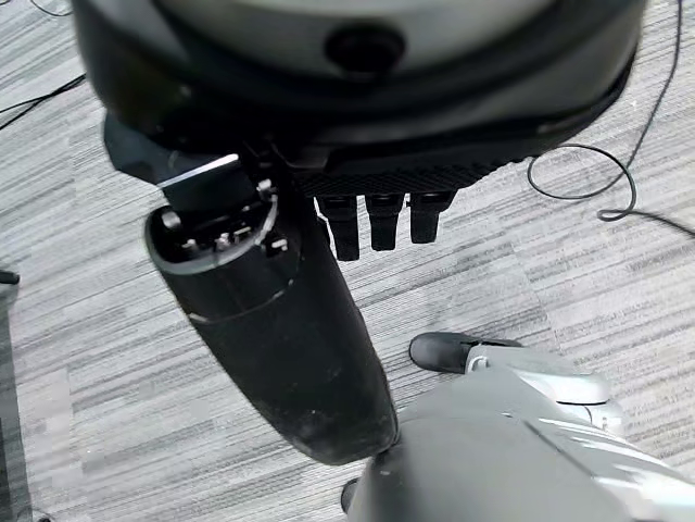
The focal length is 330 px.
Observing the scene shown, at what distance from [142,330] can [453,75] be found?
0.823m

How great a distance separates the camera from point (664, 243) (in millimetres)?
565

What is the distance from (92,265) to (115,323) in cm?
15.5

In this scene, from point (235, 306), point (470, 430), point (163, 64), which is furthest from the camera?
point (470, 430)

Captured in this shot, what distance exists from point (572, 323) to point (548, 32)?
0.654m

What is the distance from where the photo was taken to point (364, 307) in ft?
2.078

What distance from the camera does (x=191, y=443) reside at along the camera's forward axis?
0.657 metres

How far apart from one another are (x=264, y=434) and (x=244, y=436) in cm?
4.0

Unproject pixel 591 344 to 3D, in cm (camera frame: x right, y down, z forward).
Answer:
(41.6, 12.1, 56.1)

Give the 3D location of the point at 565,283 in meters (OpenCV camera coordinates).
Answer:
(0.385, 0.019, 0.582)

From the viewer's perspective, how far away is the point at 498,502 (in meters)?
0.110

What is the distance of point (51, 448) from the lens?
0.713m

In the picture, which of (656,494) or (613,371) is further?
(613,371)

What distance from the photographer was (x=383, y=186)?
0.234 ft

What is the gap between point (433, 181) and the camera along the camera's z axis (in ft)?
0.230

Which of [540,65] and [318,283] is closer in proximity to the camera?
[540,65]

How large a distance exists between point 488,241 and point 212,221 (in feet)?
2.050

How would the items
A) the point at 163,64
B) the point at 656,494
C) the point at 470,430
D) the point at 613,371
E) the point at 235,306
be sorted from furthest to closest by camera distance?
the point at 613,371
the point at 470,430
the point at 656,494
the point at 235,306
the point at 163,64

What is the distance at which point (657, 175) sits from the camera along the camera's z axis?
583 millimetres

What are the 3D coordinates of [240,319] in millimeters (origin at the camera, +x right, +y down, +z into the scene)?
(-22, 10, 68)

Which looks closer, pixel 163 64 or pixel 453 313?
pixel 163 64

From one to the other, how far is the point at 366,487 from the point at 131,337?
74.9 cm

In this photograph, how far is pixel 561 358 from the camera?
1.787 feet
